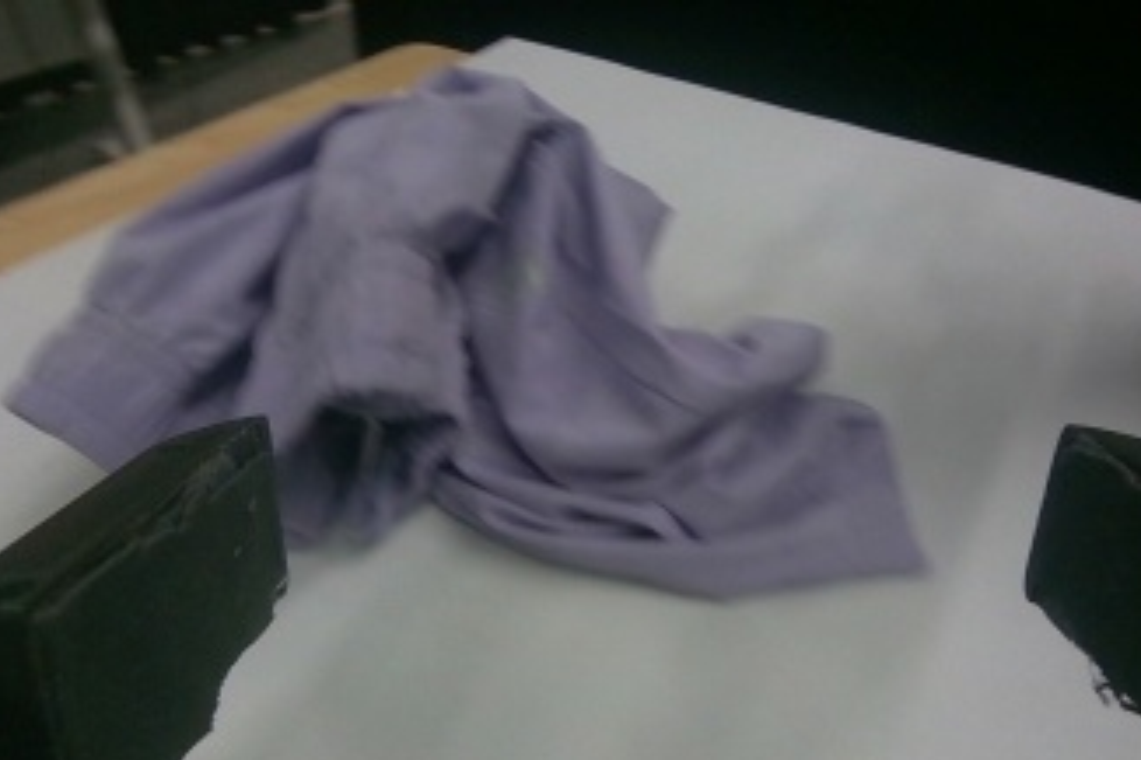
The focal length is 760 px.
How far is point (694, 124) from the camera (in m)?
0.494
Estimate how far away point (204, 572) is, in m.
0.071
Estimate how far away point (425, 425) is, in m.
0.233
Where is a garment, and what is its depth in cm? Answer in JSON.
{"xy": [491, 351], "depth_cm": 24.6}
